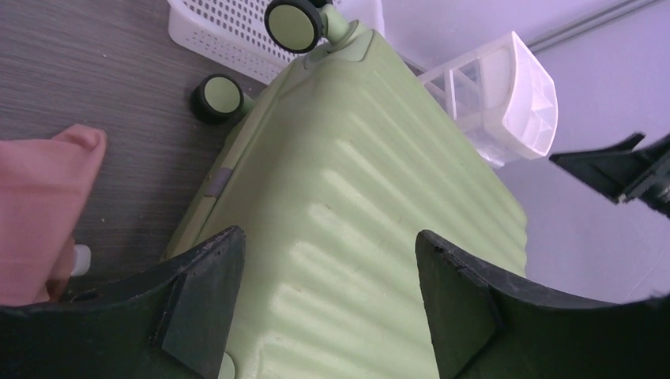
Input: the black wheel seen at (217,96) how wide
Use a full sentence.
Output: The span of the black wheel seen at (217,96) from edge to edge is 2.7 inches.
Input: Given the luggage seen at (350,169) and the black wheel seen at (217,96), return the one closer to the camera. Use a full sentence.
Output: In the depth comparison of the luggage seen at (350,169) and the black wheel seen at (217,96), the closer one is the luggage.
Input: What distance is there between the black wheel seen at (217,96) and the luggage seen at (350,169)? Use a full sentence.
Output: The 3D distance between the black wheel seen at (217,96) and the luggage seen at (350,169) comes to 9.5 inches.
